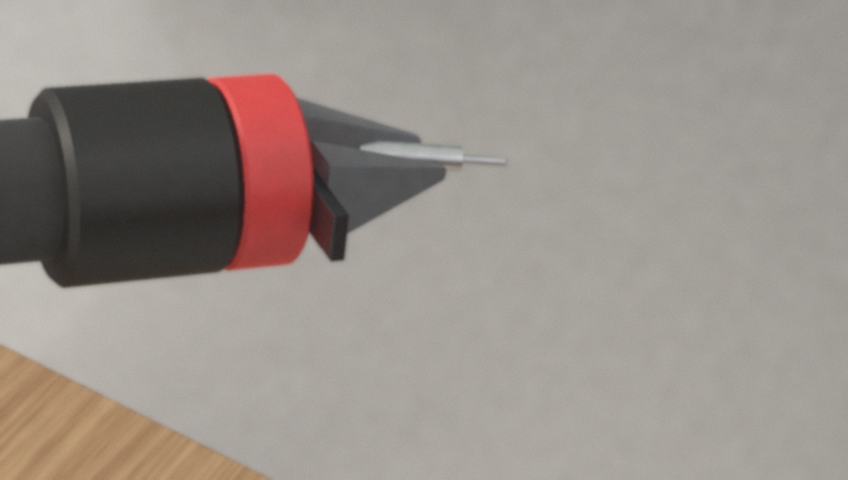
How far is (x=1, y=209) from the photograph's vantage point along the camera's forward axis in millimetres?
751

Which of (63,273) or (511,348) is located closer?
(63,273)

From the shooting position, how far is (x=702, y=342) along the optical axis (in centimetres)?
247.2

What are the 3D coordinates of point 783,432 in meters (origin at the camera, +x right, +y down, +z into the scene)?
(0.395, 0.212, 2.376)

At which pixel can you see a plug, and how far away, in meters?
[434,154], 0.836 meters

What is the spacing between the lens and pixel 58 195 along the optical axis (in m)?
0.759

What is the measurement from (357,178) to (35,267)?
1837mm

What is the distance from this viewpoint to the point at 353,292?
8.332ft

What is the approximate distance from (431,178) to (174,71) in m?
2.035

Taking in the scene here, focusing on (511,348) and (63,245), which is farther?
(511,348)

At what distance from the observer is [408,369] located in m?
2.454

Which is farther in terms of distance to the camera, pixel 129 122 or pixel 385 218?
pixel 385 218

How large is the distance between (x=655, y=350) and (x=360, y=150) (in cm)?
168.6

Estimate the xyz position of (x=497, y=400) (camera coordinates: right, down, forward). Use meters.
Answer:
(0.082, 0.179, 2.418)

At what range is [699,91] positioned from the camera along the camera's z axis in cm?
277.2

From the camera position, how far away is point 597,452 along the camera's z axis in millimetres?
2363

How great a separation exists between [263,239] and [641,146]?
76.66 inches

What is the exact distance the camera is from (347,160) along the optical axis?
0.797 meters
